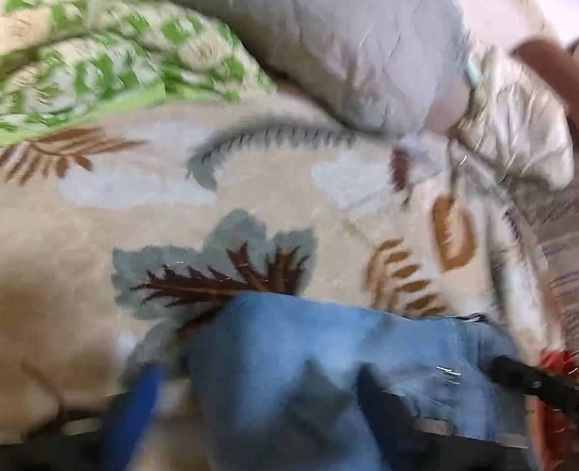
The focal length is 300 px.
The camera is separated from the spot at pixel <162, 76> by 27 centimeters.
Between the spot at pixel <14, 271> and the spot at pixel <365, 147>, the more distant from the lens is the spot at pixel <365, 147>.
The spot at pixel <187, 51> sits 27 centimeters from the camera.
The range from the camera to the spot at pixel <232, 295> is 19 centimeters.
The camera depth at the spot at pixel <155, 142> is 24 centimeters.
